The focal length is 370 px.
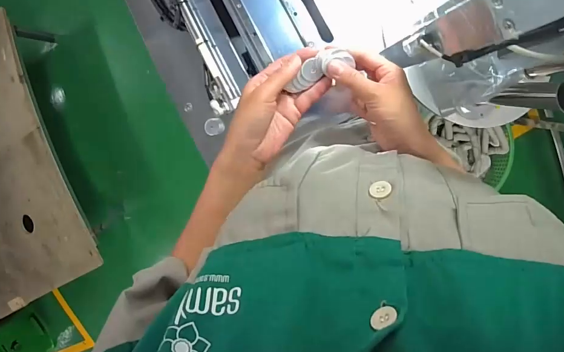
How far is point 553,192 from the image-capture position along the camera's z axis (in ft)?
4.38

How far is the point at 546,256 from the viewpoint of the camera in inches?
8.06

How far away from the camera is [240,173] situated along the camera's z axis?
1.258 feet

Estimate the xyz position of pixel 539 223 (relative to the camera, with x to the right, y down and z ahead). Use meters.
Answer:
(0.185, 0.032, 0.221)

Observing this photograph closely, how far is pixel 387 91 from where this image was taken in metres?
0.37

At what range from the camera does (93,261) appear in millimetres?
1186

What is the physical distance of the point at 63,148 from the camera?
153.8cm

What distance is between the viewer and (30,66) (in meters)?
1.64

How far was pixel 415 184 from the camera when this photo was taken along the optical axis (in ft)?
0.82

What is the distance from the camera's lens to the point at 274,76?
0.38 meters

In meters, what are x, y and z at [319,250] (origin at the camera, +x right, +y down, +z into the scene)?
(0.022, 0.043, 0.215)
